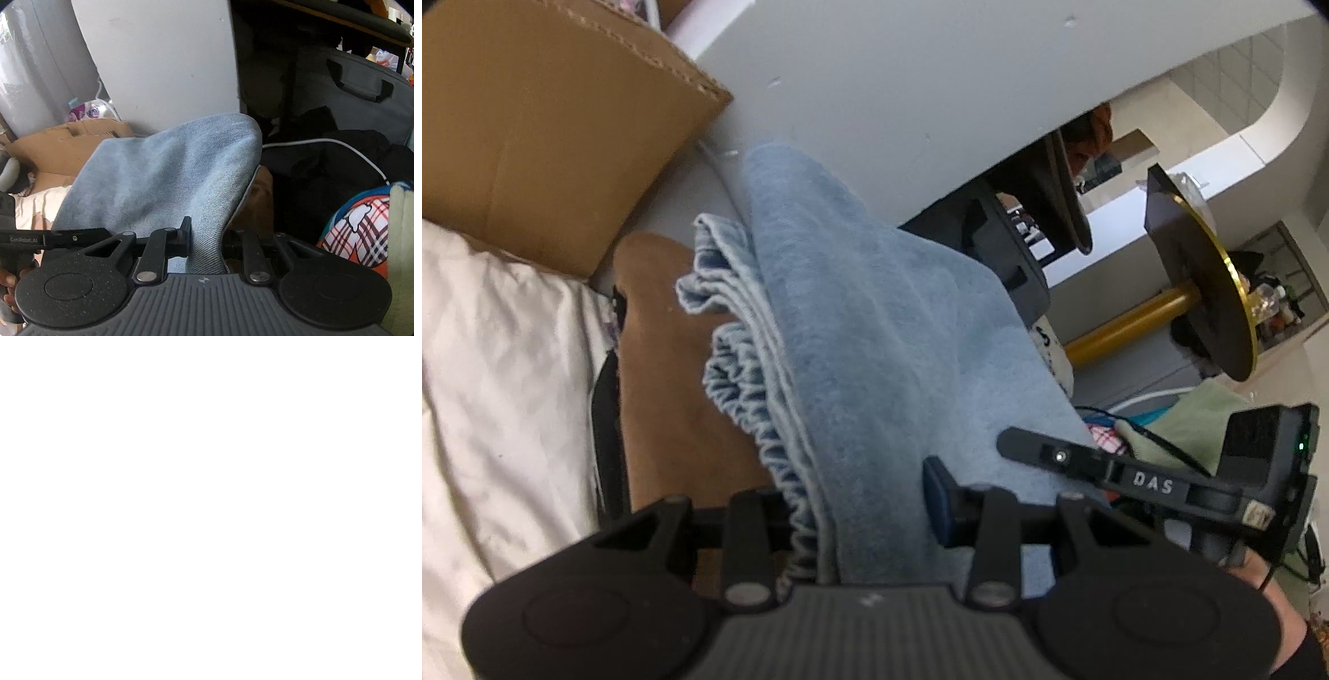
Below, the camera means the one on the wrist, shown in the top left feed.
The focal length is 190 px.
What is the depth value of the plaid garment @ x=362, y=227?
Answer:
9.7 cm.
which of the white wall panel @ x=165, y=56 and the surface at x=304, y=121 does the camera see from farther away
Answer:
The surface at x=304, y=121.
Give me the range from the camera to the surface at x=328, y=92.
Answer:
34.0 cm.
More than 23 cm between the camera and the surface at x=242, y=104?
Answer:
Yep.
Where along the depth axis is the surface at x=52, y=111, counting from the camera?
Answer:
41.8 cm.
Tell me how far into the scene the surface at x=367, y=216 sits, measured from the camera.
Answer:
9.7 cm.
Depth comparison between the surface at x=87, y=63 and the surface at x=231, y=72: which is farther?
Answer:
The surface at x=87, y=63.
